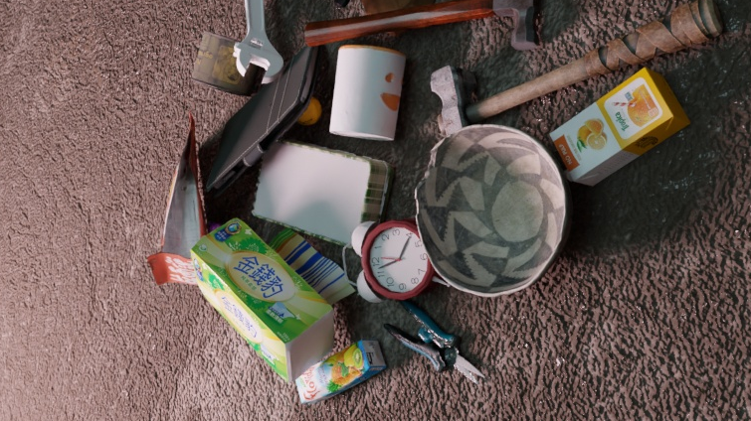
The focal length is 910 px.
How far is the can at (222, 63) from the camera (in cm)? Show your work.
Edges: (196, 56), (261, 75)
Actual span ~ 9.7 cm
Span in pixels = sqrt((261 - 196)**2 + (75 - 56)**2) = 68 px
Distance = focal length * actual span / span in pixels = 910 * 9.7 / 68 = 129.8 cm
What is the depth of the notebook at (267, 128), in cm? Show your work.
Edges: (316, 63), (204, 182)
Actual span ~ 22.0 cm
Span in pixels = sqrt((316 - 204)**2 + (182 - 63)**2) = 163 px
Distance = focal length * actual span / span in pixels = 910 * 22.0 / 163 = 122.8 cm
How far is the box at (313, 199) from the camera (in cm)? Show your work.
Edges: (258, 178), (383, 208)
Actual span ~ 16.6 cm
Span in pixels = sqrt((383 - 258)**2 + (208 - 178)**2) = 129 px
Distance = focal length * actual span / span in pixels = 910 * 16.6 / 129 = 117.1 cm
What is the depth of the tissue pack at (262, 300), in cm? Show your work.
Edges: (201, 237), (323, 358)
Actual span ~ 21.7 cm
Span in pixels = sqrt((323 - 201)**2 + (358 - 237)**2) = 172 px
Distance = focal length * actual span / span in pixels = 910 * 21.7 / 172 = 114.8 cm
